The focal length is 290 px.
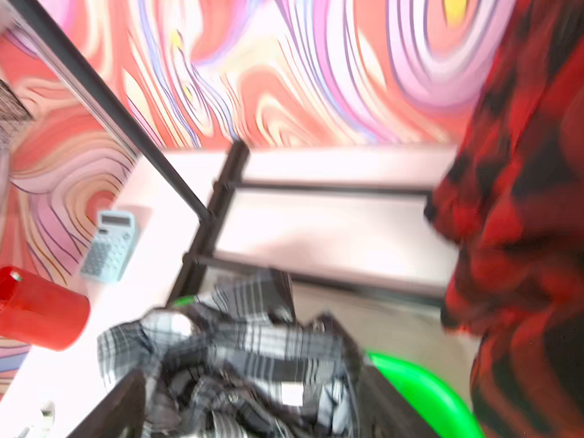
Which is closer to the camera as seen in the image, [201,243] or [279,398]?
[279,398]

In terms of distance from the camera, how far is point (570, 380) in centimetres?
15.0

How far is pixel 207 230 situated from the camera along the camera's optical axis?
1.740ft

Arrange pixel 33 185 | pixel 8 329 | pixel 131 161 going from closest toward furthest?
pixel 8 329 < pixel 33 185 < pixel 131 161

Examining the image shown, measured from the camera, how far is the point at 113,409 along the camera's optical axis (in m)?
0.070

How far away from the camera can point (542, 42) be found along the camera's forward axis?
201mm

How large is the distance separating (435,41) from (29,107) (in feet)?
2.523

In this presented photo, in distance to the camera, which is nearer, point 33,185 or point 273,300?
point 273,300

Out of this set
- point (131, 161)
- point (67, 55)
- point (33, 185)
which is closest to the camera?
point (67, 55)

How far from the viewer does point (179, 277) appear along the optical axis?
19.14 inches

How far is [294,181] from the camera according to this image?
0.581 m

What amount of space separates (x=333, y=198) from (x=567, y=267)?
360 millimetres

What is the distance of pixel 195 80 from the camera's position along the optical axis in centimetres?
58.3

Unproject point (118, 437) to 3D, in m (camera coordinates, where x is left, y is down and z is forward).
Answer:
(0.047, 0.055, 0.071)

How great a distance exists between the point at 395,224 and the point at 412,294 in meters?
0.118

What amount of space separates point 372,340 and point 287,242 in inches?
7.67

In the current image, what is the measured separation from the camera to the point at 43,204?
0.584m

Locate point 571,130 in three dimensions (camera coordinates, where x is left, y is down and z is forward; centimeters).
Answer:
(-12.2, -3.7, 14.4)

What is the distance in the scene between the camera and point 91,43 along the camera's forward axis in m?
0.557

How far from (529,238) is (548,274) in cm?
2.9

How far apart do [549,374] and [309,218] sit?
1.262 feet

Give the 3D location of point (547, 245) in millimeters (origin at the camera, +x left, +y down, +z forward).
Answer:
(-147, 15, 189)

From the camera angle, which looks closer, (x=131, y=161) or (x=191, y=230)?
(x=191, y=230)
